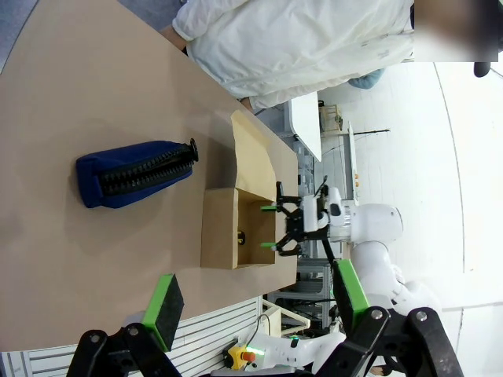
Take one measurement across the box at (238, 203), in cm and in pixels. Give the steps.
Physical size ≈ 42.2 cm
Endpoints: (238, 111), (238, 268)
Size in pixels = 268 - 111 = 157 px
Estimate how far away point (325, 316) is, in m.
2.502
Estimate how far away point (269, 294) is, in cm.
266.3
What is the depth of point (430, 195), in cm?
373.9
